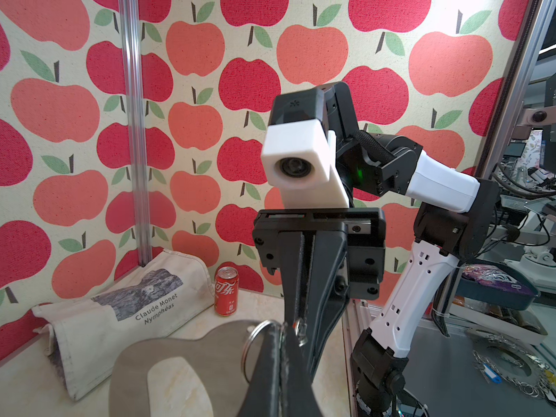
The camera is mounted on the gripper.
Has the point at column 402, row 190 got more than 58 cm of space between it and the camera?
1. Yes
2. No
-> 2.
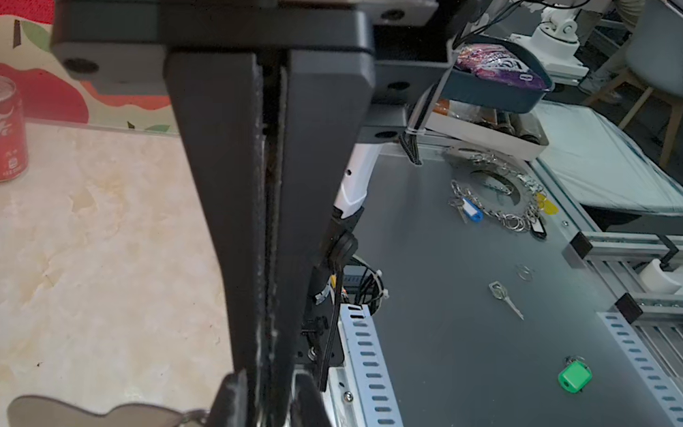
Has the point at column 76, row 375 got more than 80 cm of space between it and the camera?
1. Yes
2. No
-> 2.
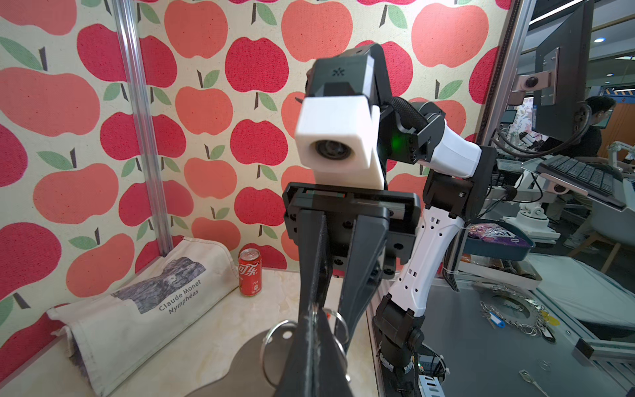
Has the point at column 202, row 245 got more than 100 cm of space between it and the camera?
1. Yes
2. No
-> 2.
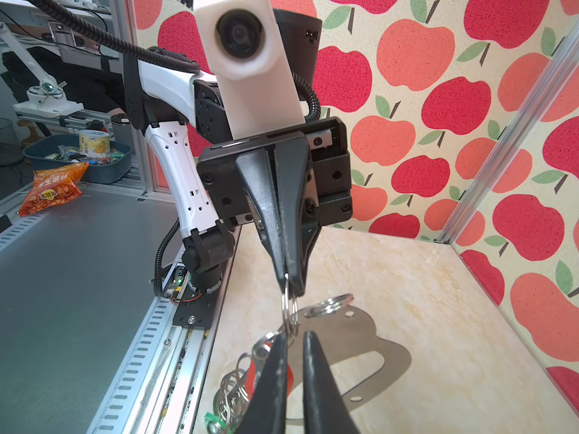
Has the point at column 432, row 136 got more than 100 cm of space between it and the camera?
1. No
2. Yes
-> 1.
